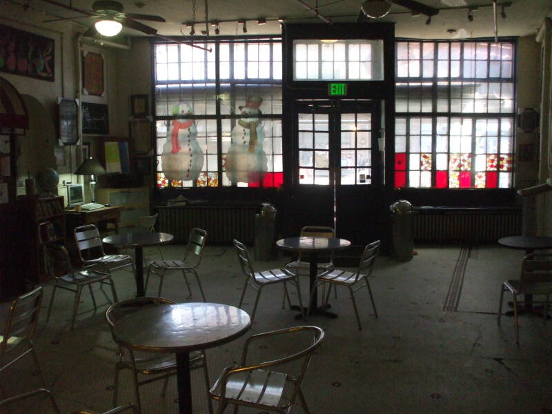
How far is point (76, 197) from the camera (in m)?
8.578
